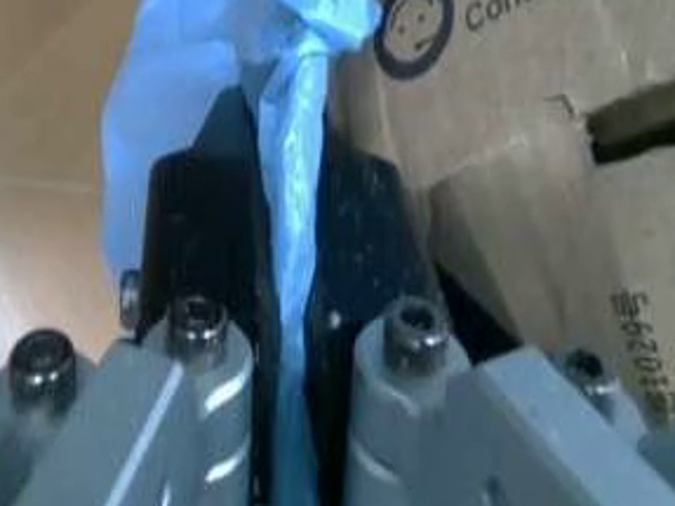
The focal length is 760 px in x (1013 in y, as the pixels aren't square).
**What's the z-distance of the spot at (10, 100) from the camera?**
78.1 centimeters

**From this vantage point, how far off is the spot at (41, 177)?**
78.4 centimeters

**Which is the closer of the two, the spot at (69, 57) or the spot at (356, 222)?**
the spot at (356, 222)

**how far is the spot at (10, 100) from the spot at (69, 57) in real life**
7.4 centimeters

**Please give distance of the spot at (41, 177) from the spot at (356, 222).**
74.9 centimeters

